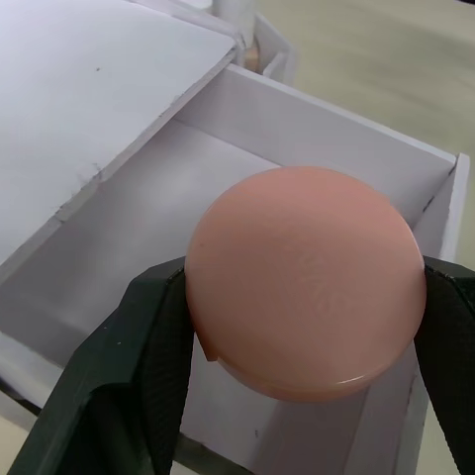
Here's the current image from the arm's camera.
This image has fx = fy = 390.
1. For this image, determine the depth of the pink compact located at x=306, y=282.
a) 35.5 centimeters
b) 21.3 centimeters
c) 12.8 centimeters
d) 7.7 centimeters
d
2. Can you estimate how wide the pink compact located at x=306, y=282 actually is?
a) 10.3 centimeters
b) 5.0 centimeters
b
